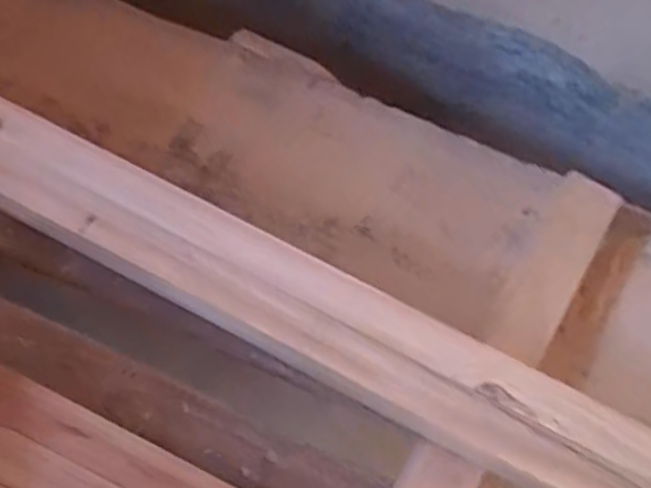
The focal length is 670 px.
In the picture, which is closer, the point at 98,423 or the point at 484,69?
the point at 98,423

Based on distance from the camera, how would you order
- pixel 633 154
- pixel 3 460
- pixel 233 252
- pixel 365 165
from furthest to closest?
1. pixel 633 154
2. pixel 365 165
3. pixel 233 252
4. pixel 3 460

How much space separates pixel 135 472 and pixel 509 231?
0.435m

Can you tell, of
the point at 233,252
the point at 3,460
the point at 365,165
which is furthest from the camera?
the point at 365,165

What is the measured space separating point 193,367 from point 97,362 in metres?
0.181

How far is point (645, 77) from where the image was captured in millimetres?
737

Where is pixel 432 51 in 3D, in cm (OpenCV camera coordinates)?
(11.6, -21.9, 84.0)

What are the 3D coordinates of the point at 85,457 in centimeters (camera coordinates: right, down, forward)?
(-18.3, 16.2, 47.1)

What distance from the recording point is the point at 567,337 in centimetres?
68.7

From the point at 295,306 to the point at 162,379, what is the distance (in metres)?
0.155

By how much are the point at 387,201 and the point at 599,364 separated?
253 millimetres

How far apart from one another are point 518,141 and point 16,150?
625mm

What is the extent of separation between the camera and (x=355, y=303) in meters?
0.555

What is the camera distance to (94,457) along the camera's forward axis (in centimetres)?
47.3

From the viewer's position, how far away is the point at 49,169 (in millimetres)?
542

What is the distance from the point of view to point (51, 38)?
27.60 inches

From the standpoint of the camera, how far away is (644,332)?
70.0 cm

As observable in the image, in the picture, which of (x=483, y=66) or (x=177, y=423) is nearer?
(x=177, y=423)

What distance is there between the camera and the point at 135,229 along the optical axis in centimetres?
52.5

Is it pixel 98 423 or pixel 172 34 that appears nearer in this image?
pixel 98 423

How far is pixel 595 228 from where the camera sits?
67.1cm

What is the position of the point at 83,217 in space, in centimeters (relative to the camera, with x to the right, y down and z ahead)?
(-20.0, -2.2, 52.9)

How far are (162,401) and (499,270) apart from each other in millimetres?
347
